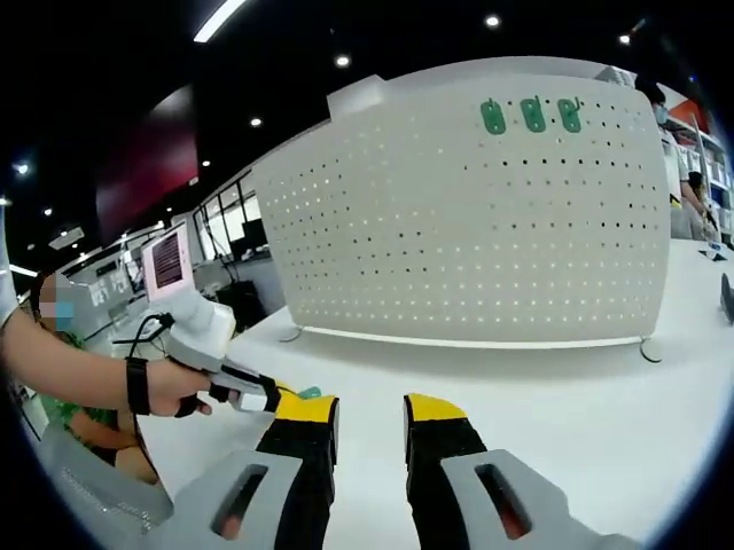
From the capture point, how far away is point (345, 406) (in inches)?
11.27

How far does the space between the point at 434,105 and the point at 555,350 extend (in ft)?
1.233

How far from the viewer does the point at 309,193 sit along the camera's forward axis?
15.02 inches

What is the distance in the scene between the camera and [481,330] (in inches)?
12.93

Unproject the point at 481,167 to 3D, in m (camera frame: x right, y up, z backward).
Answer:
(0.133, 0.140, -0.248)

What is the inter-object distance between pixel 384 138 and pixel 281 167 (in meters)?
0.209

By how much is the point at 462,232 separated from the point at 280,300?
2254mm

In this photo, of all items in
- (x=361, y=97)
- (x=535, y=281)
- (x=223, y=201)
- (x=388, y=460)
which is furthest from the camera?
(x=223, y=201)

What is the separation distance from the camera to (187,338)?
175 mm

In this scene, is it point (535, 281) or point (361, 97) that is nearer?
point (535, 281)

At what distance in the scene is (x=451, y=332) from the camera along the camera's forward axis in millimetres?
353

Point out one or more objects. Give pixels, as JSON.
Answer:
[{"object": "person", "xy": [69, 378]}]

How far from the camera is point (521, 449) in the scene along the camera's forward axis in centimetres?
16.0

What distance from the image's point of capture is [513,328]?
0.990 feet

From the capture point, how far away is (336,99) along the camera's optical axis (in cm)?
233.6

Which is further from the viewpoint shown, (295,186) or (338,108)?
(338,108)

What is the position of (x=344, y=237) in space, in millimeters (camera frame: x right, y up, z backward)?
(-42, 73, -382)

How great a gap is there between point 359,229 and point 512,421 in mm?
330
